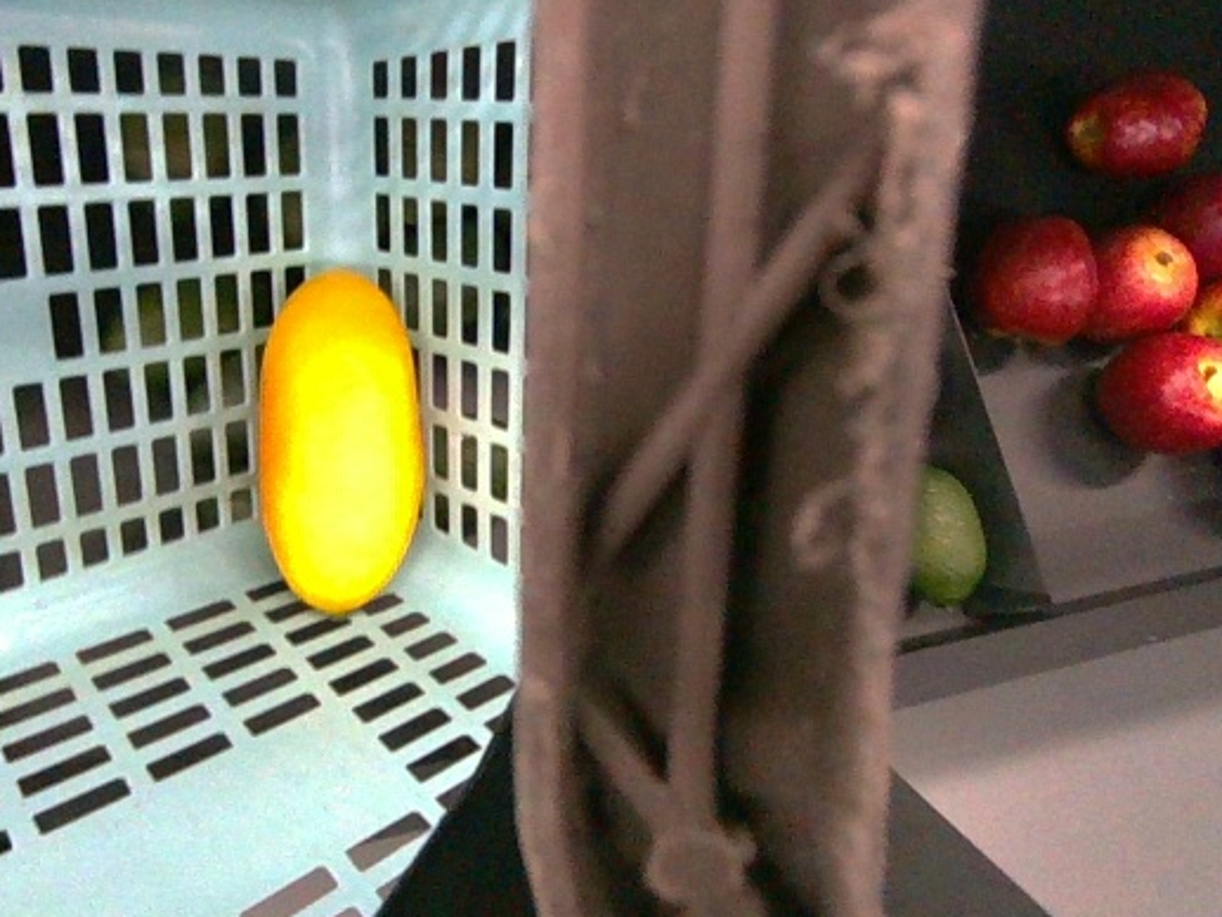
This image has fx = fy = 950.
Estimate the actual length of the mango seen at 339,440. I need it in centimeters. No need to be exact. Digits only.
11
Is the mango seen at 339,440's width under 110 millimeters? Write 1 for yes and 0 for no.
1
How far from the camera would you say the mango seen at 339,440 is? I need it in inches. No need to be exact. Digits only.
12
